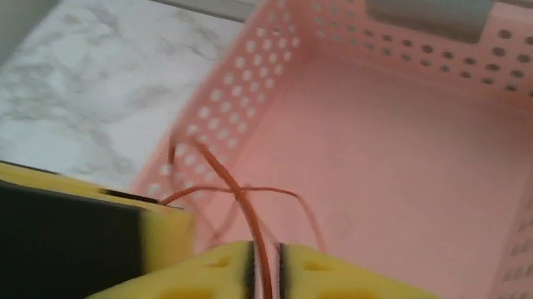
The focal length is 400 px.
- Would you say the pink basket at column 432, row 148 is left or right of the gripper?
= right
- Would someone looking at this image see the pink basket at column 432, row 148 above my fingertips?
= yes
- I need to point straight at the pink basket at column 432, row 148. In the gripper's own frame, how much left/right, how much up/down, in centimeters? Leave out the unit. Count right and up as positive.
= [11.7, -7.7]
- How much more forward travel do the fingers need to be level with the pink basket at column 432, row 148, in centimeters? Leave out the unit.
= 17.5
